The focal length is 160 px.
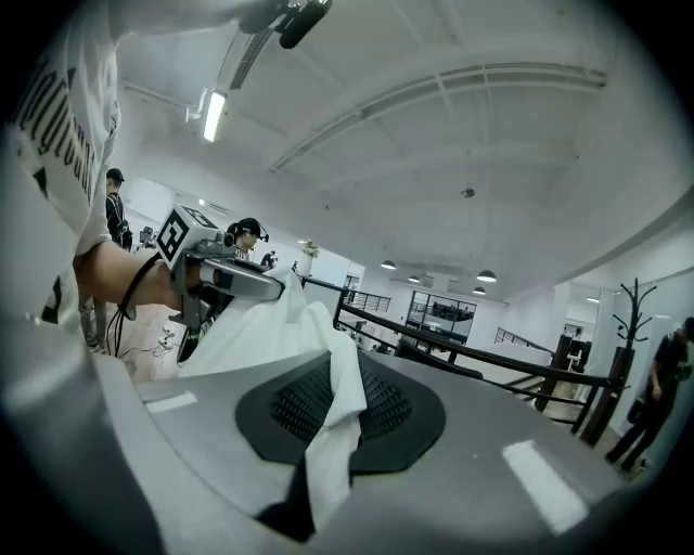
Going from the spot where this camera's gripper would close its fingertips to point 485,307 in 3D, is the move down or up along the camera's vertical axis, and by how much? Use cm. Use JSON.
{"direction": "down", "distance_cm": 136.8}

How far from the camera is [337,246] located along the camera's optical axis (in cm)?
534.4

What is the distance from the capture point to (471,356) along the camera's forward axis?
1091 mm

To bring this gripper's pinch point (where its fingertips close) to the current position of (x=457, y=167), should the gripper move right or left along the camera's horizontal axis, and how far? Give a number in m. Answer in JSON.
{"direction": "right", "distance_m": 1.840}

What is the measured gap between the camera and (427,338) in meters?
1.375

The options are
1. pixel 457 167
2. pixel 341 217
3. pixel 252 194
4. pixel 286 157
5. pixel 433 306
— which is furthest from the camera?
pixel 433 306

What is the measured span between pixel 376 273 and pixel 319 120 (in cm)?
526.9

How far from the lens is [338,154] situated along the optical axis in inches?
108.52

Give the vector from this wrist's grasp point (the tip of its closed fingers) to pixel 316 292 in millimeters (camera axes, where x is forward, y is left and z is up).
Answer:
(1320, 276, -118)

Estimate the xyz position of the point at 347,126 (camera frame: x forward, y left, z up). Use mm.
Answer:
(1862, 10, 2057)

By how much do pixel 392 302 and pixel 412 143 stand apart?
5.771 meters

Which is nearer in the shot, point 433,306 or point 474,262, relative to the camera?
point 474,262

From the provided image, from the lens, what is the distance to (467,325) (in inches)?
229.09

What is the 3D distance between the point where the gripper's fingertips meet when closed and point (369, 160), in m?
3.466

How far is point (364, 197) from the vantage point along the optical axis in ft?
13.536

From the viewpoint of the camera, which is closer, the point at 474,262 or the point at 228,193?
the point at 228,193

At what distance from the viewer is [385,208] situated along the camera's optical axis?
432.0cm

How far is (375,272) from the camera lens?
20.801 feet

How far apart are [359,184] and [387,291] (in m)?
4.385

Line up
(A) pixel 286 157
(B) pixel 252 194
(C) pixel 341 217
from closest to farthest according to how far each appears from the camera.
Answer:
(A) pixel 286 157 → (B) pixel 252 194 → (C) pixel 341 217

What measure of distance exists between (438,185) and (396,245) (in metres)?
3.528

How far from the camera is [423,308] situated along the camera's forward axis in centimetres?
658.0

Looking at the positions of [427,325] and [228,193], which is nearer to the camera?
[228,193]

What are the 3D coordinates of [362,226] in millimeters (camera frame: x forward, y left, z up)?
(5662, -509, 1646)

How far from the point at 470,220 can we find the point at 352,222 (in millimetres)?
3461

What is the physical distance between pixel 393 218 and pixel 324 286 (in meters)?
3.992

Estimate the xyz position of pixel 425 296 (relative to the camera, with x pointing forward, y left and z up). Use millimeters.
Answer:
(6551, -3268, -1007)
